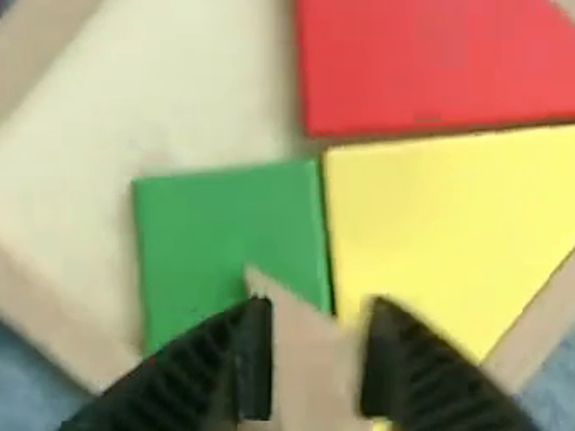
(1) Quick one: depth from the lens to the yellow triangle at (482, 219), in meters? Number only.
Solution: 0.143
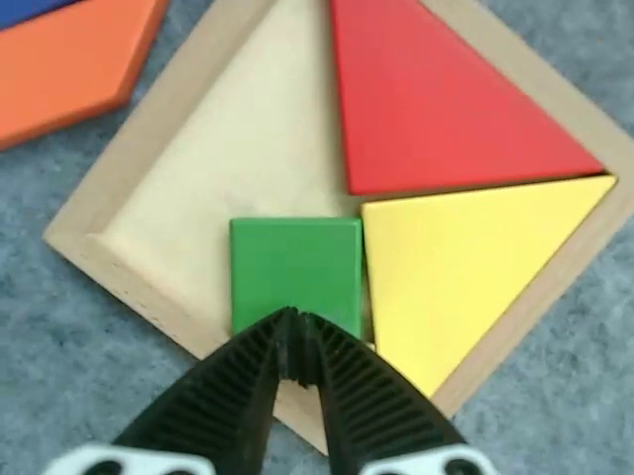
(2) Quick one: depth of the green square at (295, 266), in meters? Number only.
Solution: 0.118
